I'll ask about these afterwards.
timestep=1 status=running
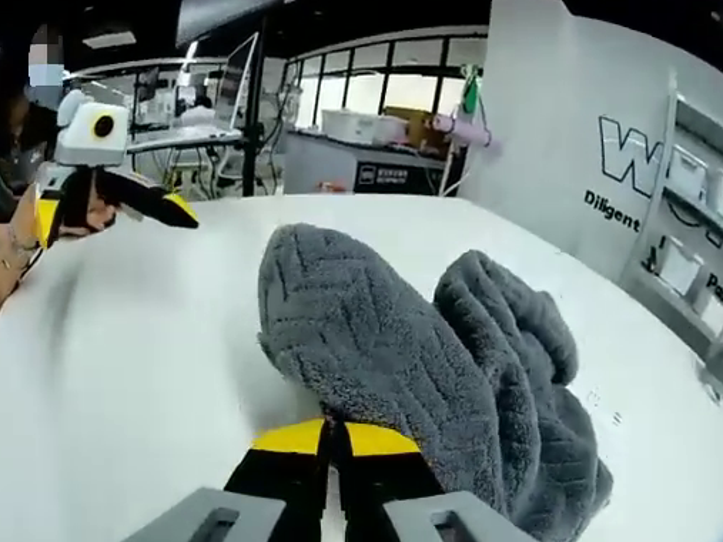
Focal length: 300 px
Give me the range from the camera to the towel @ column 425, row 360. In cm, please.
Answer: 15.3 cm.
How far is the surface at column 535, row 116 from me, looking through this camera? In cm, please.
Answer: 192.3 cm.
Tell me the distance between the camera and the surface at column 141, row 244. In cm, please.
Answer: 34.8 cm.
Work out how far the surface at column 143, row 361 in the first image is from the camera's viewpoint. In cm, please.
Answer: 19.1 cm.
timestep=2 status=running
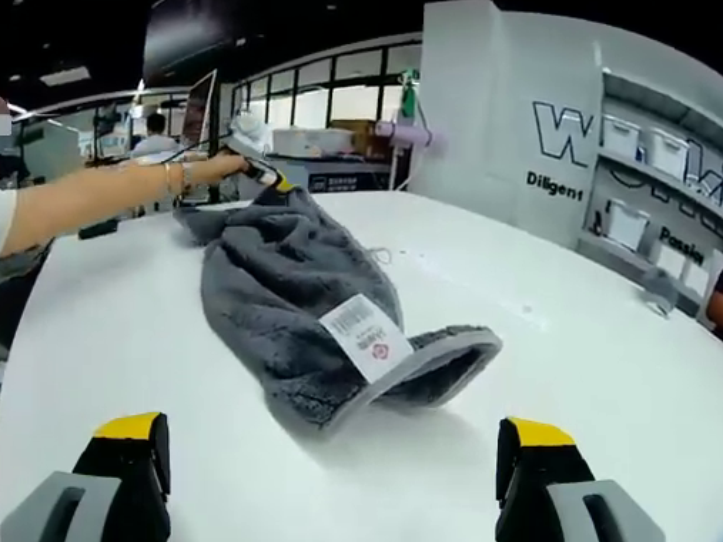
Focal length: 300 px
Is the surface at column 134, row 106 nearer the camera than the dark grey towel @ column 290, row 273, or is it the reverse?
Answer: The dark grey towel @ column 290, row 273.
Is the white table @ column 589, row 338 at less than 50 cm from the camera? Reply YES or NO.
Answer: YES.
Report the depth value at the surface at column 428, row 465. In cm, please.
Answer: 16.3 cm.
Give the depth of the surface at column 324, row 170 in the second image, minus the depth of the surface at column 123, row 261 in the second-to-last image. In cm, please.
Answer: 198.9 cm.
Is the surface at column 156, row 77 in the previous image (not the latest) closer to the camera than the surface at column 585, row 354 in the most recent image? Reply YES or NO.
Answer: NO.
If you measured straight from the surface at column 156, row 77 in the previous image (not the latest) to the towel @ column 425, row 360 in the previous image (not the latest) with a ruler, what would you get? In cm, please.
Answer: 340.6 cm.
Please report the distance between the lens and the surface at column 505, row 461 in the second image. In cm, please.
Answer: 8.2 cm.
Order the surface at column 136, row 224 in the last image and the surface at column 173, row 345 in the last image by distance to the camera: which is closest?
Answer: The surface at column 173, row 345 in the last image.
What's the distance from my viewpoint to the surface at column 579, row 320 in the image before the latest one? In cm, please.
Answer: 40.1 cm.
